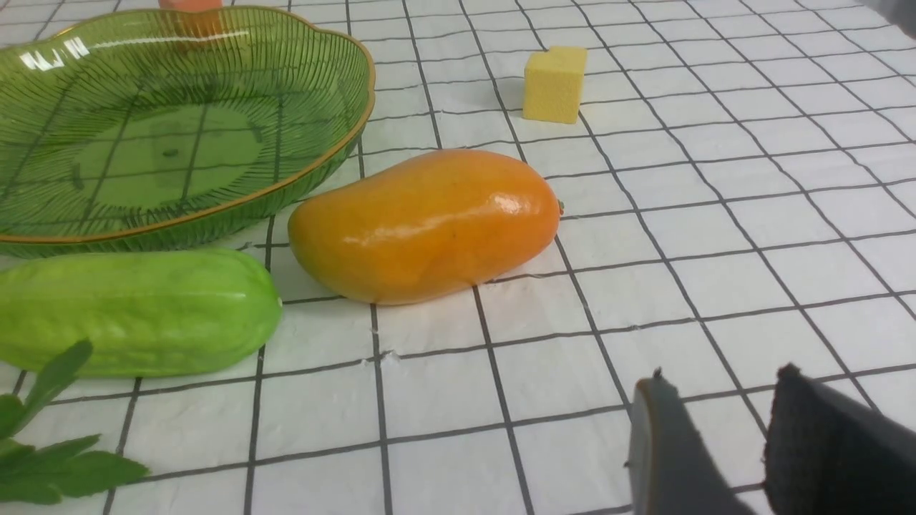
**Question:** The camera defines the axes x right, y down, z forward. What's the position of the green gourd relative to it in centimeters?
**Answer:** (-10.9, 1.6, 24.0)

